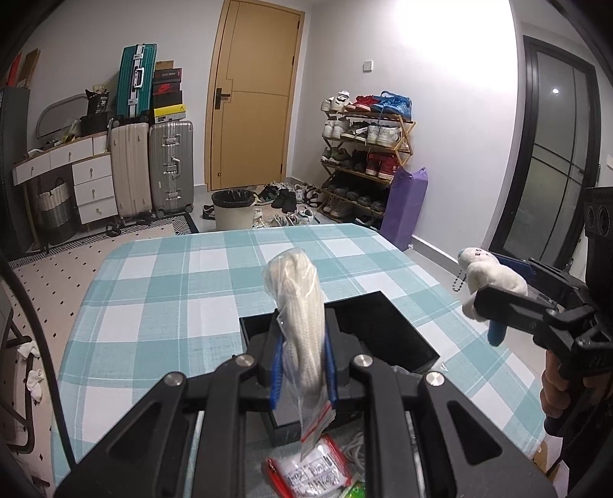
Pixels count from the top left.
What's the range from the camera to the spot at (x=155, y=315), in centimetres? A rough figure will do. 28 cm or so.
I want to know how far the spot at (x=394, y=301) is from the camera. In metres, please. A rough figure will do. Its depth is about 0.38 m.
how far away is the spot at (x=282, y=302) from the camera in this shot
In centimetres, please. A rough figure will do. Close to 10 cm.
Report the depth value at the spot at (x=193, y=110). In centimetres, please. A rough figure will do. Somewhere near 169 cm.
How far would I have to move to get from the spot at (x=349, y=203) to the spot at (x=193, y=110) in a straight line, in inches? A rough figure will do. It's about 65 in.
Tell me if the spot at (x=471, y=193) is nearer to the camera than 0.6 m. no
